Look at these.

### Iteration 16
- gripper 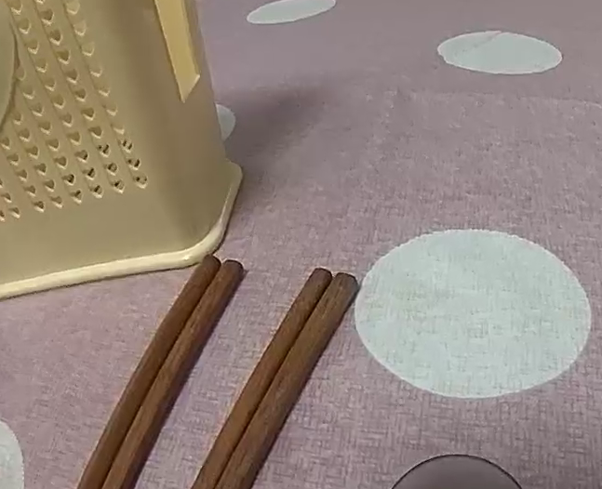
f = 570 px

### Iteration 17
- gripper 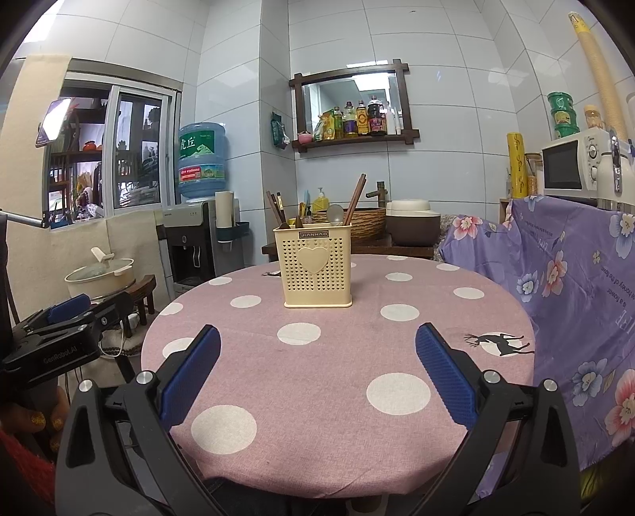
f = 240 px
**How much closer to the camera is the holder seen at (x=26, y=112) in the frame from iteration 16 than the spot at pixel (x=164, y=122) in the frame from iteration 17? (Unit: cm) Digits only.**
86.6

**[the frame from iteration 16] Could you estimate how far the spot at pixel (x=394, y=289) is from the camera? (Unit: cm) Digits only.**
17.5

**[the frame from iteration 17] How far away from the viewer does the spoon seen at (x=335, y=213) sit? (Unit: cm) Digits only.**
47.8

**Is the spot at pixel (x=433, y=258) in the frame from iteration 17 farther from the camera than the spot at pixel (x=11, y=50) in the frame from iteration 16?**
Yes.

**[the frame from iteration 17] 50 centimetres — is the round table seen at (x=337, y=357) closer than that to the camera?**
Yes.

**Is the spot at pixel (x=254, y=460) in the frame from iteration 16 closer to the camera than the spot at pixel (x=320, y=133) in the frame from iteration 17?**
Yes.

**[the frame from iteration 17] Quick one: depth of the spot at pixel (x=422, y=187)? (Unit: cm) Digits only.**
128.2

